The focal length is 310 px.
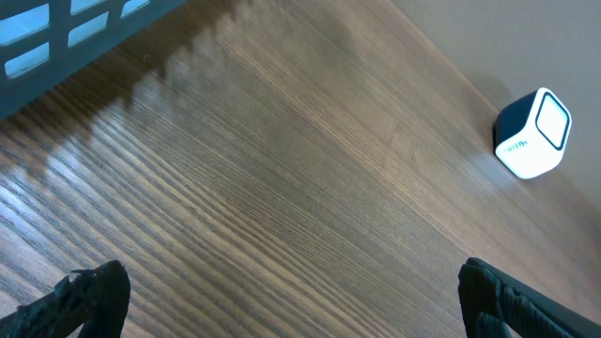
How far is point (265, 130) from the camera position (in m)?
0.26

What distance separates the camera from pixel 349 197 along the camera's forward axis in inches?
10.95

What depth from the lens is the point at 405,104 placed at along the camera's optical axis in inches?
15.95

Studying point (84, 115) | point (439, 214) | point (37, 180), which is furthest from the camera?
point (439, 214)

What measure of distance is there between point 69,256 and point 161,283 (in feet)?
0.16

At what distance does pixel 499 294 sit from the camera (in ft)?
0.24

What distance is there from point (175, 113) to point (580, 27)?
60.9 centimetres

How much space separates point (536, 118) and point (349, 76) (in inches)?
12.67

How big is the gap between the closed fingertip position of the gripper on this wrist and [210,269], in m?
0.11

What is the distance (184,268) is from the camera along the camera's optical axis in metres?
0.18

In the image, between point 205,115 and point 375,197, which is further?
point 375,197

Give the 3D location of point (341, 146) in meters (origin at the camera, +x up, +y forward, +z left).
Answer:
(0.023, 0.301, -0.039)

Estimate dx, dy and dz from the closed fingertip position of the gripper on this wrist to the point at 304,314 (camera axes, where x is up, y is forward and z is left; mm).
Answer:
(-66, 114, -3)

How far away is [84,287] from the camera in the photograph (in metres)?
0.07

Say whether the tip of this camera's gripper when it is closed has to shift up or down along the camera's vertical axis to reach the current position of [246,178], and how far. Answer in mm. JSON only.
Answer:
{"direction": "up", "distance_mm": 27}

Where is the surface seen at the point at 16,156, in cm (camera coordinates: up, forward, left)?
(0.7, 16.0, 15.1)

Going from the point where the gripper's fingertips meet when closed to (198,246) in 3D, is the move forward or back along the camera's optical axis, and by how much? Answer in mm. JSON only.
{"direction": "forward", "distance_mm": 95}

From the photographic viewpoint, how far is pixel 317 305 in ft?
0.71

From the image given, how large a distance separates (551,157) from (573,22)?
0.21 meters

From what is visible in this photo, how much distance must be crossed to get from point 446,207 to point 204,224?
282 mm

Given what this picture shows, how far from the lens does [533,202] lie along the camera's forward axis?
0.50 m

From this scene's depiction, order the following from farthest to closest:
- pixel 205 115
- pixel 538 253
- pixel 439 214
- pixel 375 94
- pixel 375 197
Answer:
pixel 538 253 > pixel 375 94 > pixel 439 214 > pixel 375 197 > pixel 205 115

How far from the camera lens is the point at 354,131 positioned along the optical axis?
12.64 inches

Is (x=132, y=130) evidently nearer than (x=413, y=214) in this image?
Yes

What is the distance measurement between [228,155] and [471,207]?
1.050ft

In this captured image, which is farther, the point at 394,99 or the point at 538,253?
the point at 538,253

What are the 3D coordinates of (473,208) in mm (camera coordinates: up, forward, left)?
(-50, 388, -221)
